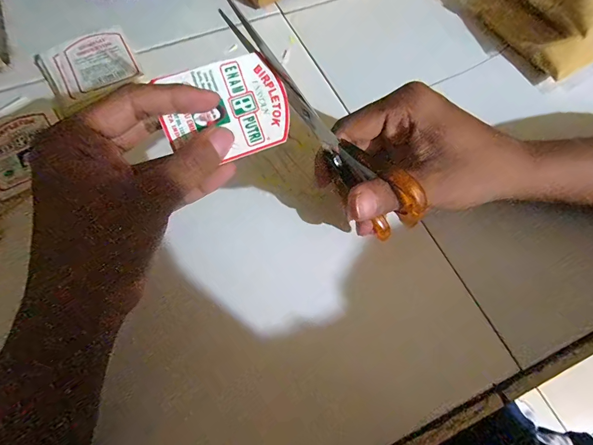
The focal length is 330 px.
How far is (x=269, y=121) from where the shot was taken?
0.198 meters

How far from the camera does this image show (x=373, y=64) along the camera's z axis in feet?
1.770

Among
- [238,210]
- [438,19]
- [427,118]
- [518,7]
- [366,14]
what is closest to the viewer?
[427,118]

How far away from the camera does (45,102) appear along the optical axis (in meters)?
0.300

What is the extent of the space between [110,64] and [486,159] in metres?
0.328

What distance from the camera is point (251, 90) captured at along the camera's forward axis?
0.640ft

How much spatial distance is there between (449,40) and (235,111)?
399 mm

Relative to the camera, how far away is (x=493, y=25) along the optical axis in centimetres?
35.3

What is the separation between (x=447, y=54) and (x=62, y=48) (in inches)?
18.35

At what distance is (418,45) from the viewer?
486 mm

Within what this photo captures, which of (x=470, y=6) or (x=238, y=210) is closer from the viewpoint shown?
(x=238, y=210)

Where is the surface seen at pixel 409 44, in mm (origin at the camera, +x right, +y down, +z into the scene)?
(167, -263, 492)

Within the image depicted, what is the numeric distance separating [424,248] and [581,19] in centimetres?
25.9

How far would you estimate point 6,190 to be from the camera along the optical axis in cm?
26.9

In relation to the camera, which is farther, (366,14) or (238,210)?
(366,14)

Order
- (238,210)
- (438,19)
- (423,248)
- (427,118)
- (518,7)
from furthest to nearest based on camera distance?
(438,19) → (518,7) → (238,210) → (423,248) → (427,118)

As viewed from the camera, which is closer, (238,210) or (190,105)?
(190,105)

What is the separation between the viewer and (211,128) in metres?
0.193

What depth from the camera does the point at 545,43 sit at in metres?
0.319

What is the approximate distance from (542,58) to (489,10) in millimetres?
79

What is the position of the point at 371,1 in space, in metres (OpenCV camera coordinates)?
(0.107, -0.316, 0.477)

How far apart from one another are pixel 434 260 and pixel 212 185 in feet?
0.575

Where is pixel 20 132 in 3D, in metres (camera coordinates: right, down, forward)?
(-0.238, -0.078, 0.288)
